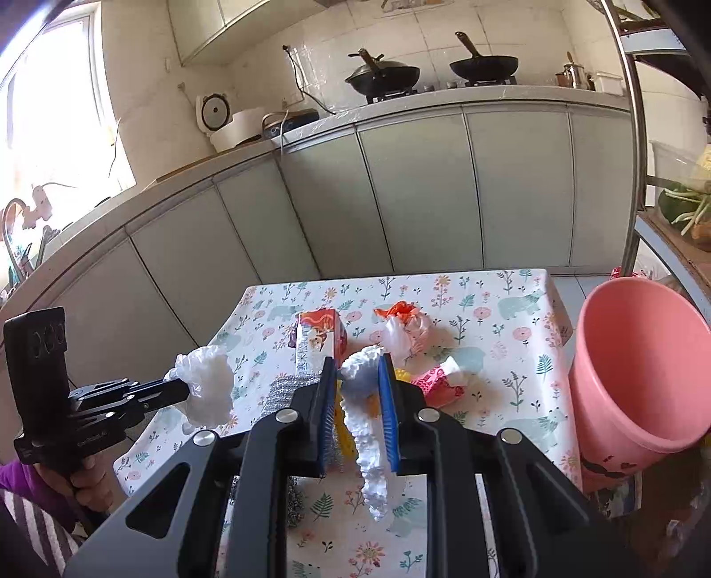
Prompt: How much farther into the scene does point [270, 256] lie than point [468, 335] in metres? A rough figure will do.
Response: 0.76 metres

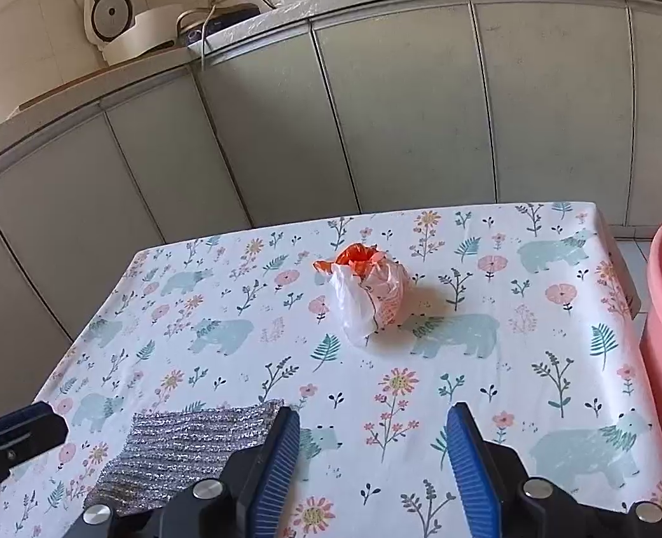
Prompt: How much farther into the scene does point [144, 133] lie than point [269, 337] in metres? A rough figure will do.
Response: 0.58 metres

